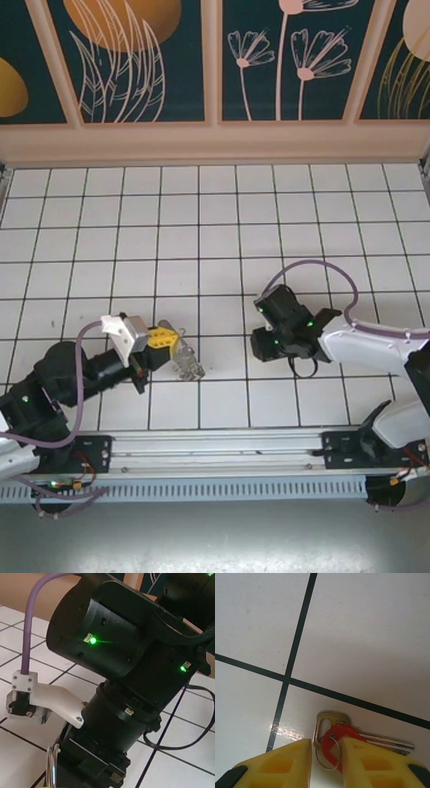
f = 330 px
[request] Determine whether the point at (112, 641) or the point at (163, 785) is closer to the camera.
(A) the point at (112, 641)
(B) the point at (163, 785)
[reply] A
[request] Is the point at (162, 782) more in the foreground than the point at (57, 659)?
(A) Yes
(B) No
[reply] A
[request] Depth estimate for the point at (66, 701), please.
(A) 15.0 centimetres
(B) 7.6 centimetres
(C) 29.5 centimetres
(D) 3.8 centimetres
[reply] C
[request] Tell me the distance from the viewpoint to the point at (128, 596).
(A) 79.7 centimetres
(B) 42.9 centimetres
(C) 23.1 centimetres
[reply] C
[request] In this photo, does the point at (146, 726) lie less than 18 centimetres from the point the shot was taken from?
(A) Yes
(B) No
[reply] B
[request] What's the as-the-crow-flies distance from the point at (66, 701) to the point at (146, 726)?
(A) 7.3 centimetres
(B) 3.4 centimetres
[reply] A
